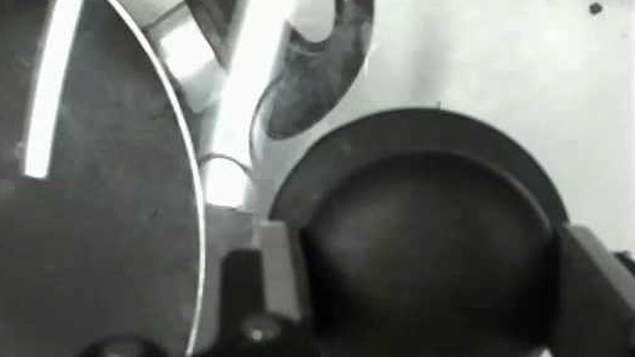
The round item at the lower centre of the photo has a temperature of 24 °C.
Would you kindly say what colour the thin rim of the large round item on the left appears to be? The thin rim appears white or light grey.
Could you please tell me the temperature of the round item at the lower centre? Its temperature is 24 °C.
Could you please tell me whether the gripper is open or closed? The gripper is open, with its jaws spread apart.
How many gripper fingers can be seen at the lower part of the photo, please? Two fingers
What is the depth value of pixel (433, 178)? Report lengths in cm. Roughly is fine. 17 cm
